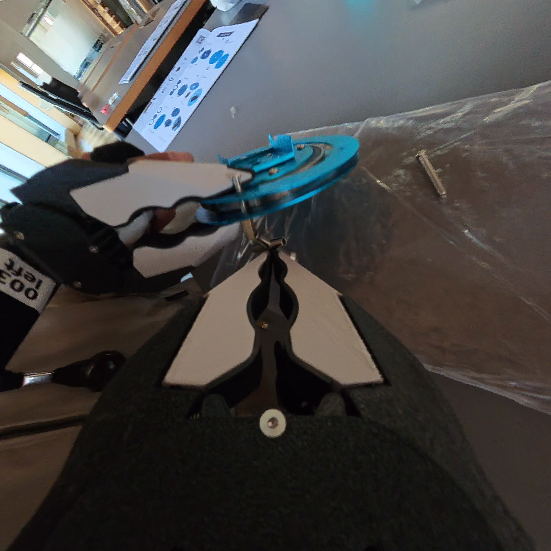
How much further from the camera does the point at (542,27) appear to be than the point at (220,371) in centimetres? roughly 7.7 cm
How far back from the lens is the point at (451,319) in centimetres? roughly 11.8 cm
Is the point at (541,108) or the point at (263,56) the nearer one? the point at (541,108)
